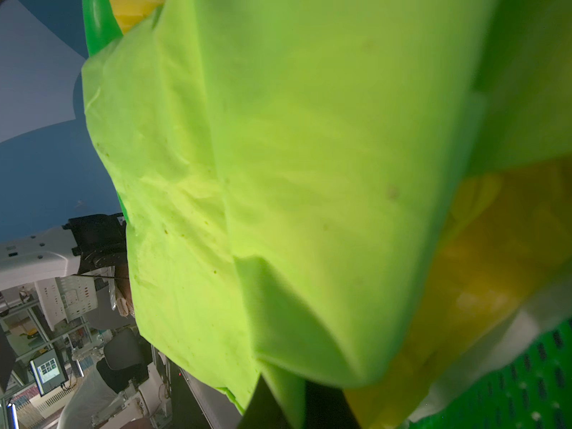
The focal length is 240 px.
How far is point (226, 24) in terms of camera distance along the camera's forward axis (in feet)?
0.186

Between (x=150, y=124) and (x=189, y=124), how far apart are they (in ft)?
0.083

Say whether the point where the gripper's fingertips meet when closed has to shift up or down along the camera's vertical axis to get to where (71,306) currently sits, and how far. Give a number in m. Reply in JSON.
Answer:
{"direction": "down", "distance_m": 0.242}

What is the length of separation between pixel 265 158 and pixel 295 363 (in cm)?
5.6

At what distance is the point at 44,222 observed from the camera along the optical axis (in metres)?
0.595

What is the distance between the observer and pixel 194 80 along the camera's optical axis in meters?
0.070

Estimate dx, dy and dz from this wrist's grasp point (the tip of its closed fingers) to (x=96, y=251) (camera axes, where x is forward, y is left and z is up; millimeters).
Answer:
(321, 328, -11)

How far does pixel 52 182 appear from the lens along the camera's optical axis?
0.578 m

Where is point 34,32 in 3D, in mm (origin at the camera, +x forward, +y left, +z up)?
(441, 472, 317)

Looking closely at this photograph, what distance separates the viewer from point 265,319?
7.7 centimetres

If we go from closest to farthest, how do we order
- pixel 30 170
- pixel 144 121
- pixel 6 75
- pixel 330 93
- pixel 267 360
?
1. pixel 330 93
2. pixel 267 360
3. pixel 144 121
4. pixel 6 75
5. pixel 30 170

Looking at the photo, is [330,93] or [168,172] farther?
[168,172]

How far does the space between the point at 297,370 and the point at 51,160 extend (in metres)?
0.760

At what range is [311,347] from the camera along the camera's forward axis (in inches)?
2.87

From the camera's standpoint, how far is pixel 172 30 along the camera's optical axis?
0.069 meters

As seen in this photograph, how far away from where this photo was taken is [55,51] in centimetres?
47.1

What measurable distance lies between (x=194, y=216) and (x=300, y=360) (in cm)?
6.0

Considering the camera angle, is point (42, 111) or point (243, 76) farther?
point (42, 111)

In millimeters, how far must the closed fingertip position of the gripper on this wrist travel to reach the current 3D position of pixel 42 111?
717

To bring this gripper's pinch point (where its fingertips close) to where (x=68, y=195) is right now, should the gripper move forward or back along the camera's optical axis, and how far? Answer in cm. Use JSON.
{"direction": "forward", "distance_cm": 51.4}

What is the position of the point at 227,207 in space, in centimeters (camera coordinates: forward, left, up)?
(6.8, 1.7, 0.2)

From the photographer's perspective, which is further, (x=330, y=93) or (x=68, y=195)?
(x=68, y=195)

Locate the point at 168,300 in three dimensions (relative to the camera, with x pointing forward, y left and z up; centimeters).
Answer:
(14.4, 7.0, -4.7)

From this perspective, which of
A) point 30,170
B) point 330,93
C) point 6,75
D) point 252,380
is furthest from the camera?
point 30,170

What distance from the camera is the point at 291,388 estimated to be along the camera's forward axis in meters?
0.064

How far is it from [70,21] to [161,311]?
607 millimetres

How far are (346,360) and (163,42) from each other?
0.104 metres
